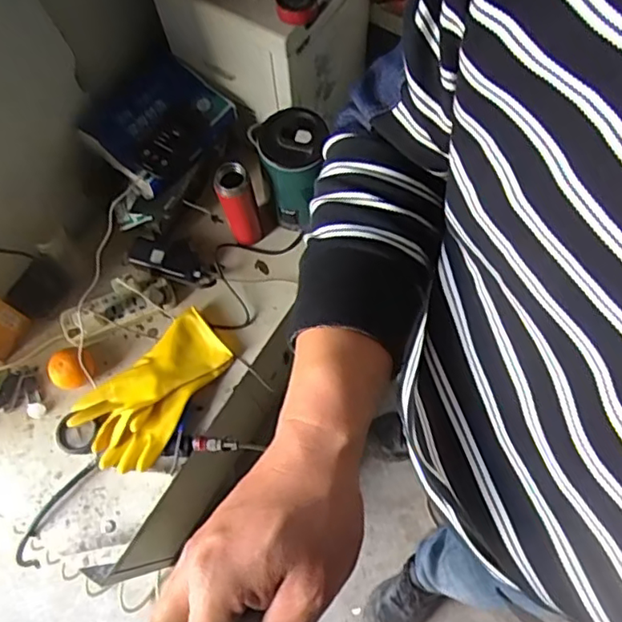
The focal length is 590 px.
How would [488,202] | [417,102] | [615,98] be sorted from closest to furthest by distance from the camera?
[615,98] → [488,202] → [417,102]

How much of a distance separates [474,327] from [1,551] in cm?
113.1

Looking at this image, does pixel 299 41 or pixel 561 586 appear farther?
pixel 299 41

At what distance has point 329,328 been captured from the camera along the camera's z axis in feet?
1.120

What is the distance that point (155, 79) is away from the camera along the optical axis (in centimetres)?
78.4

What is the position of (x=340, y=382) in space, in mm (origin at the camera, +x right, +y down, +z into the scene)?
(16, 39, 323)

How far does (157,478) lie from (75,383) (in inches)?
7.48

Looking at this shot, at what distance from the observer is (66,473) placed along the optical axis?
0.900 metres

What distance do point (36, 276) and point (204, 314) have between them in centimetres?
25.7

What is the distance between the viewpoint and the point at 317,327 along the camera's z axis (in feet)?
1.132

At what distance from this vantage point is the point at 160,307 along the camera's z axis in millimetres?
932

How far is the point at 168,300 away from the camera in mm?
934

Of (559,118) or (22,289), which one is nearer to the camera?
(559,118)

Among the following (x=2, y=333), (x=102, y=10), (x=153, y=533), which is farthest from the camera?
(x=153, y=533)

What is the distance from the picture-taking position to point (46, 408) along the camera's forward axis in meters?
0.925

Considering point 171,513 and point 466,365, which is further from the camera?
point 171,513

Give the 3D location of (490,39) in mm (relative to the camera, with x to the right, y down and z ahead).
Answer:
(81, -122, 267)

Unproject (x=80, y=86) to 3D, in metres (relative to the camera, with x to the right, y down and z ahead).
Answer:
(-0.299, -0.291, 0.771)

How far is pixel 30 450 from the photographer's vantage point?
91.2 cm

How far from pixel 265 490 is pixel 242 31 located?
575 mm

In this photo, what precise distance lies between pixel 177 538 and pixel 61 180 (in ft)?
2.315

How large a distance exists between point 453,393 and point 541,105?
18.8 centimetres

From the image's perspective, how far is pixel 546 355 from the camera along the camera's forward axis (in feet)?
0.976
